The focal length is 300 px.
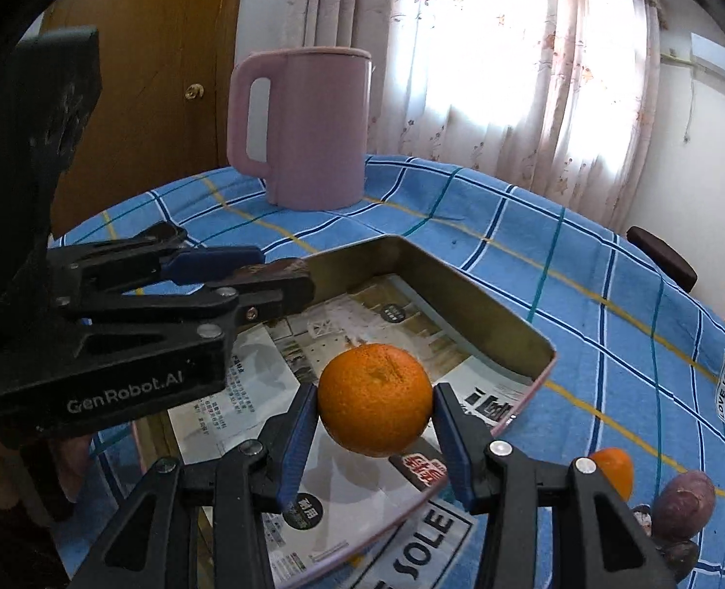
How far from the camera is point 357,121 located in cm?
32.5

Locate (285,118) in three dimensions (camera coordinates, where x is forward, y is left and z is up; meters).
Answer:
(0.304, 0.093, 0.212)

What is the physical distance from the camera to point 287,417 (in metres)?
0.091

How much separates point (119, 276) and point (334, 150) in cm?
29.2

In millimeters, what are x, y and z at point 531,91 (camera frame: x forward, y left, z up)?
(900, -704, 881)

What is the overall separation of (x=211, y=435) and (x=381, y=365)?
0.102 m

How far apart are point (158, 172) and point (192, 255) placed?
0.954m

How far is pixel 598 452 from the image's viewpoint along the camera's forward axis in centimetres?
10.8

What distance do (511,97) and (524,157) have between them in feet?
0.931

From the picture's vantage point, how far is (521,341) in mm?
156

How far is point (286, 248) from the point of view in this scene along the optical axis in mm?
276

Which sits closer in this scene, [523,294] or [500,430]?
[500,430]

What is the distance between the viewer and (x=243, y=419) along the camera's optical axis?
0.142 metres

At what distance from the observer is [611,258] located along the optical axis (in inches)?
10.06

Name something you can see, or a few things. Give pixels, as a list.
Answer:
- passion fruit (272, 270)

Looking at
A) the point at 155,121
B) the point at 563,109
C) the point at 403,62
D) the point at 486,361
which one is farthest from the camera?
the point at 563,109

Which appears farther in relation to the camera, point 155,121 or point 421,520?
point 155,121

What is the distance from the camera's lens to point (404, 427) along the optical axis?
0.096 meters
